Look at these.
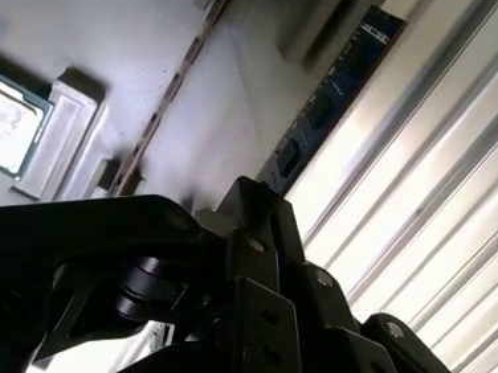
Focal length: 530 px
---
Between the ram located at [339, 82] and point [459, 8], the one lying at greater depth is point [459, 8].
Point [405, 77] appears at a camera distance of 0.215 meters.
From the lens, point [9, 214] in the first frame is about 0.088 meters away.
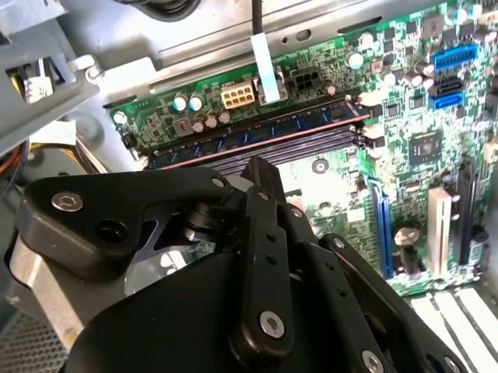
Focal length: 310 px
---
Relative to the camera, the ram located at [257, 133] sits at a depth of 0.180 meters.
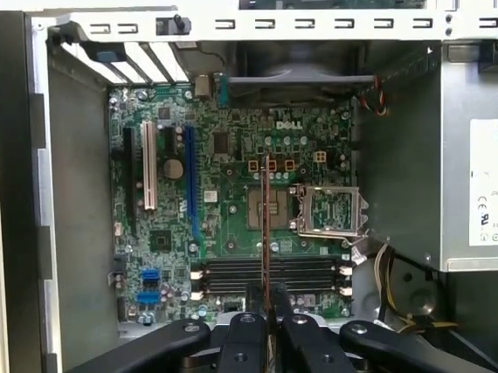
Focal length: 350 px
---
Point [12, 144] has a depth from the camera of 0.191 meters.
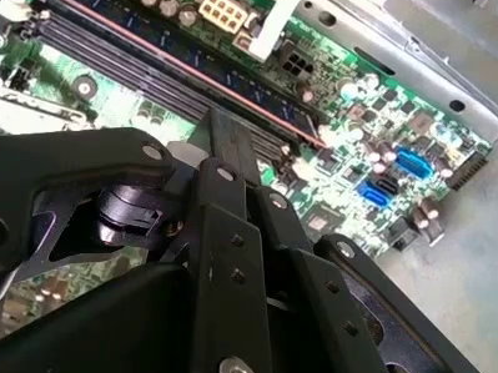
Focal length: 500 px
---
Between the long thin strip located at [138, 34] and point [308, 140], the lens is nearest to the long thin strip located at [138, 34].
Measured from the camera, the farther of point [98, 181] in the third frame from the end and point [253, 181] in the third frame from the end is point [253, 181] in the third frame from the end.
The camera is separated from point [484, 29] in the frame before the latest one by 0.195 meters.
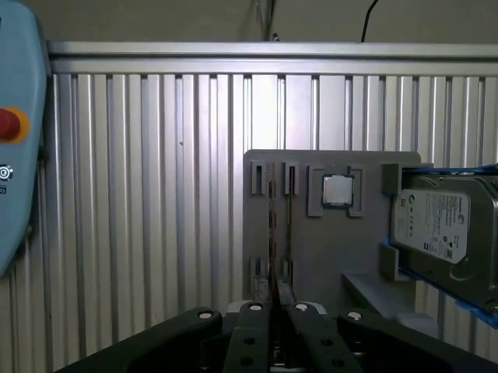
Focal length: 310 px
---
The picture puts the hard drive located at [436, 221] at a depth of 0.274 meters.
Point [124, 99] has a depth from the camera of 0.352 meters.
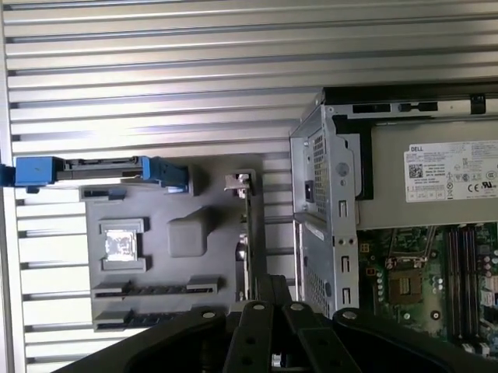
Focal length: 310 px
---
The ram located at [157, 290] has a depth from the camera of 0.366 meters.
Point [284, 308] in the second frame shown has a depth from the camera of 0.068 meters.
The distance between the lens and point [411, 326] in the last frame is 0.372 meters.
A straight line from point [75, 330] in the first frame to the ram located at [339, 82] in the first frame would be 0.095 meters long.
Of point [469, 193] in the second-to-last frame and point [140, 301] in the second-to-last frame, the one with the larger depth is point [140, 301] in the second-to-last frame.
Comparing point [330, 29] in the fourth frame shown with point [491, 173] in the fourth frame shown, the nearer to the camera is point [330, 29] in the fourth frame shown.
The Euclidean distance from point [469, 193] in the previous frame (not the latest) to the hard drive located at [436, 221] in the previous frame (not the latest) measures 0.046 meters.
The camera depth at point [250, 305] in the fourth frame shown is 0.078 meters.
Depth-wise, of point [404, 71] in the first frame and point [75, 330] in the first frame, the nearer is point [75, 330] in the first frame.
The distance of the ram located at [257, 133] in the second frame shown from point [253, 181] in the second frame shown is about 0.052 meters.
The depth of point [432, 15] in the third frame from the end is 0.191 meters.
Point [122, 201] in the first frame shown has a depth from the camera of 0.108 meters.
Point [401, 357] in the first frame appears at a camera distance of 0.106 meters.
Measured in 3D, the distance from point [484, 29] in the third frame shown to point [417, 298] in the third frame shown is 0.282 meters.
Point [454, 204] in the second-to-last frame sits 0.252 meters from the camera.
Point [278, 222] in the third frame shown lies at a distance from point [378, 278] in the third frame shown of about 0.124 meters.
